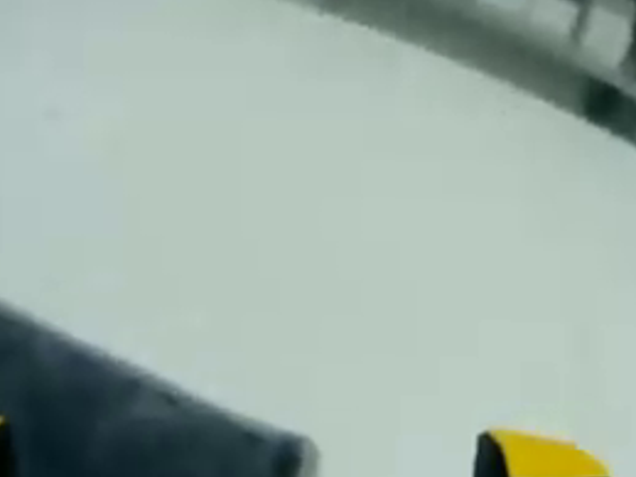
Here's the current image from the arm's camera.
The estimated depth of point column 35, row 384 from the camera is 8.6 inches.
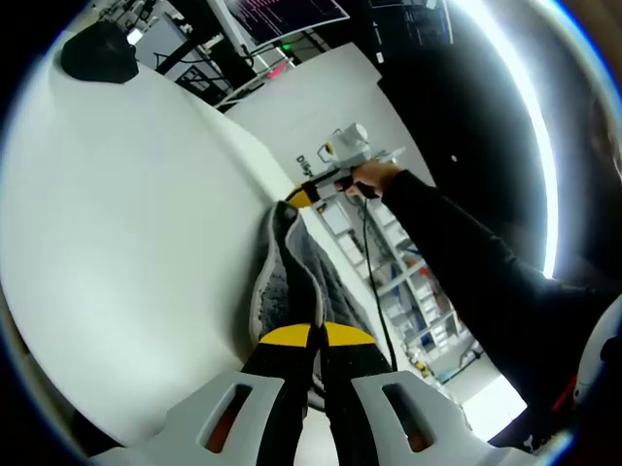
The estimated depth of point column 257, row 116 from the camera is 93.0 inches.
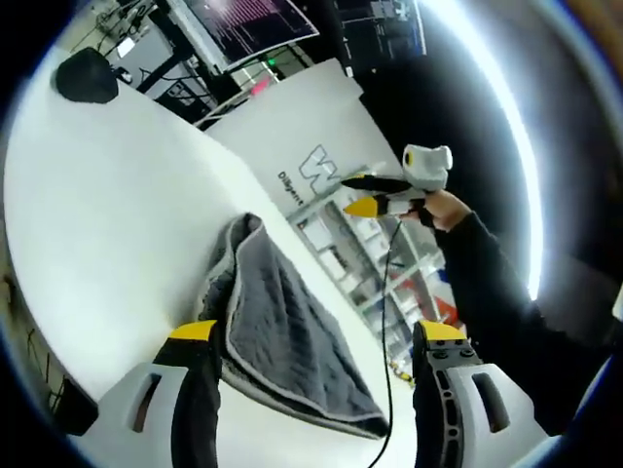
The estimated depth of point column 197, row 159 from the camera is 12.7 inches.
